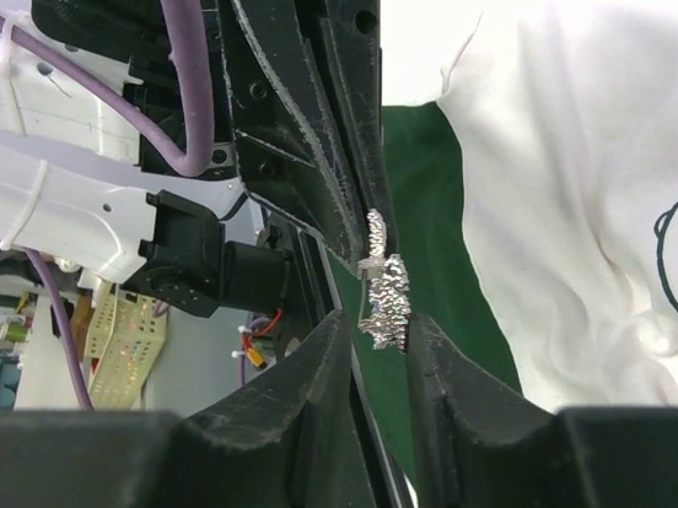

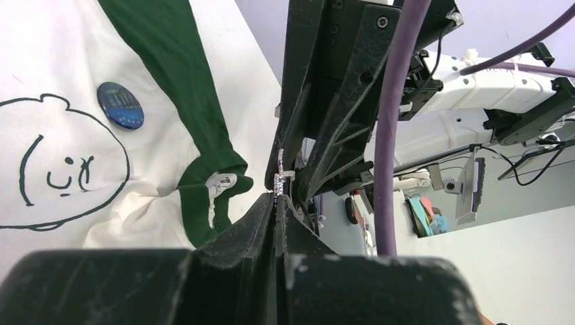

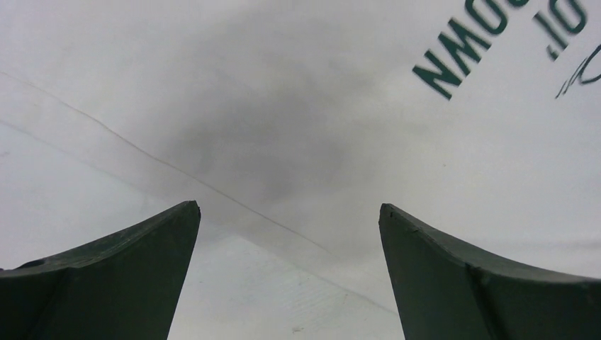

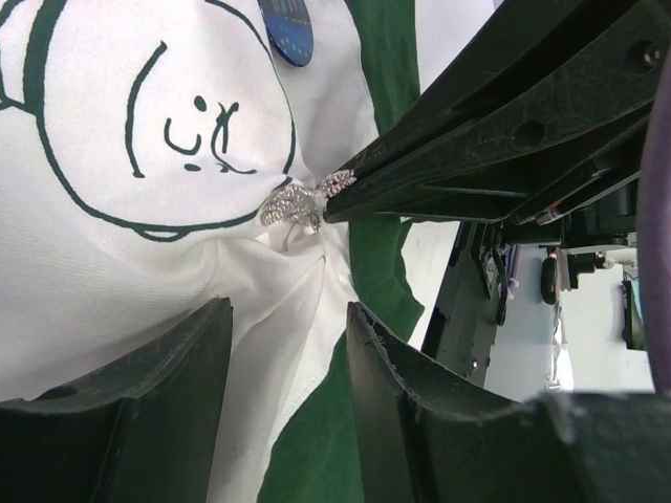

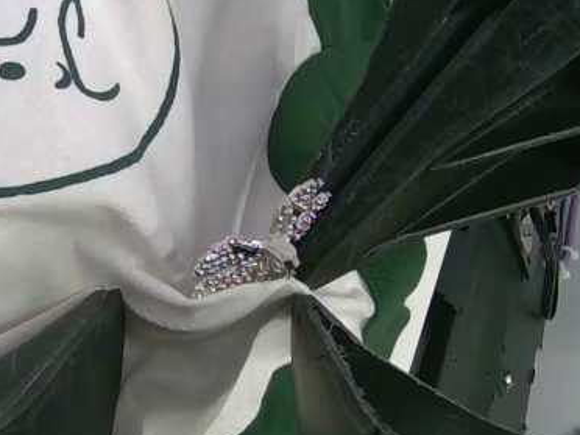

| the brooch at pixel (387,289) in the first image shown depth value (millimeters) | 145 |
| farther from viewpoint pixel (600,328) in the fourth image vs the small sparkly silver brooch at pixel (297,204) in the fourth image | pixel (600,328) in the fourth image |
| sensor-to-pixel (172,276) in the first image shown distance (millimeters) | 453 |
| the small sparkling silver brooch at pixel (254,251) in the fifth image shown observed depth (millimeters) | 157 |
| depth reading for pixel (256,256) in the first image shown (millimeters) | 505 |
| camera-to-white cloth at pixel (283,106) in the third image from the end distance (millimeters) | 172 |
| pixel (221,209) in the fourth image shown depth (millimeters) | 158 |
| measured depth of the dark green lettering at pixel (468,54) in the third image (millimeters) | 171 |
